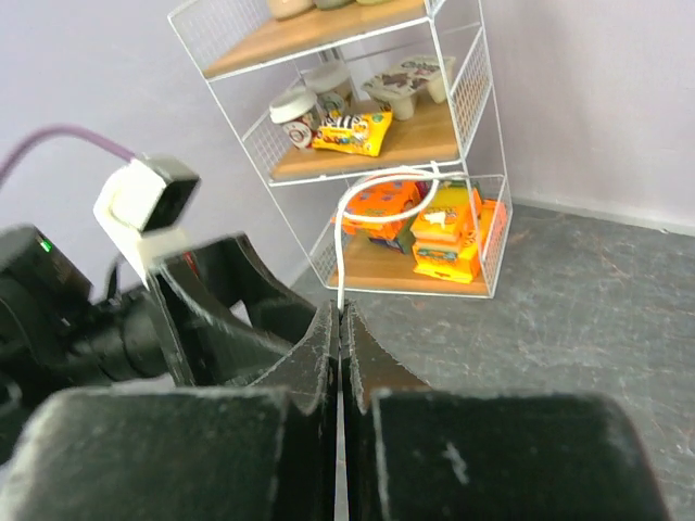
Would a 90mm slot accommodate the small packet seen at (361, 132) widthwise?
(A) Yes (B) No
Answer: A
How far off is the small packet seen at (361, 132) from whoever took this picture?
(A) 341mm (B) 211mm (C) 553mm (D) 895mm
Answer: C
